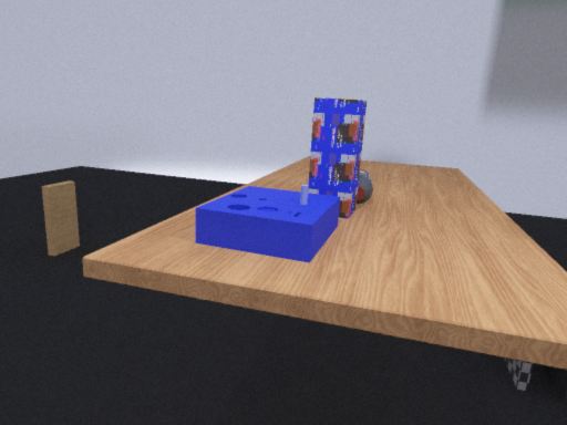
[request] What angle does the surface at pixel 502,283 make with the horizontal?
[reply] Approx. 0 degrees
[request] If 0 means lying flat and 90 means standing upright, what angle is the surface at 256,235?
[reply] Approx. 90 degrees
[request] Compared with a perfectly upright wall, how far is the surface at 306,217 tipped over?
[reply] Approx. 89 degrees
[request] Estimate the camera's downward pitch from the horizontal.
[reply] Approx. 15 degrees
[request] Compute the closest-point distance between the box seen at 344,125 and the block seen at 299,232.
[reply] Approx. 6.0 cm
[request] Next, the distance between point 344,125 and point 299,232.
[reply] Approx. 29.2 cm
